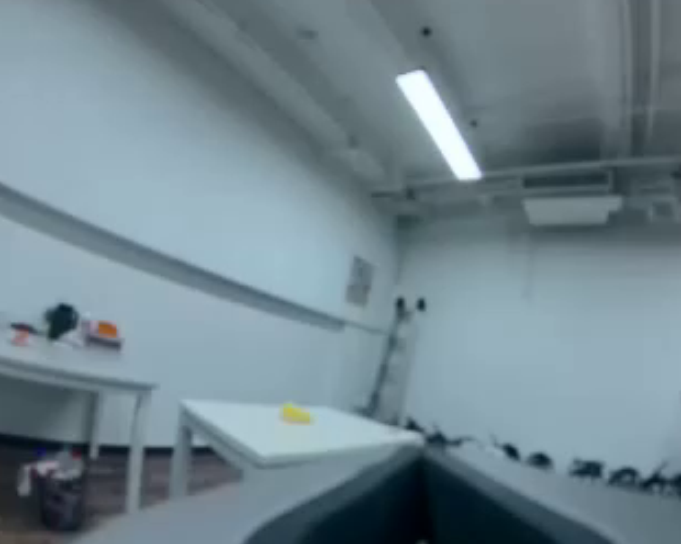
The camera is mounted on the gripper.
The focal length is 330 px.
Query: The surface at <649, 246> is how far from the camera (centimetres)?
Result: 254.7
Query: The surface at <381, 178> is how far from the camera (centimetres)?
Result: 379.3
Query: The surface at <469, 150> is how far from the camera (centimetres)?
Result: 249.6
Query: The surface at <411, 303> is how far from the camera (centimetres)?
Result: 419.9
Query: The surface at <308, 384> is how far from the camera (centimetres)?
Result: 346.5
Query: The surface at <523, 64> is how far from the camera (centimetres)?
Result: 213.6
